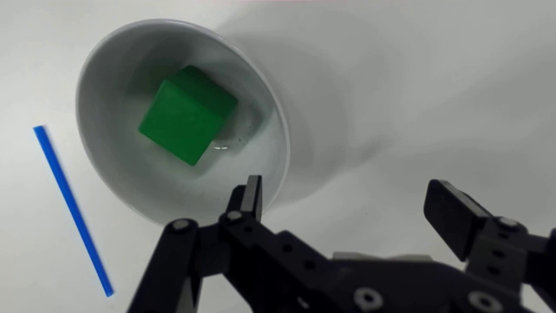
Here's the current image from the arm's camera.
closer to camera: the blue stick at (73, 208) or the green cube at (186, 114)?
the green cube
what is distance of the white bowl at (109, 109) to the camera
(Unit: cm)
22.9 cm
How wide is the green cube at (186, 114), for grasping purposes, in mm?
53 mm
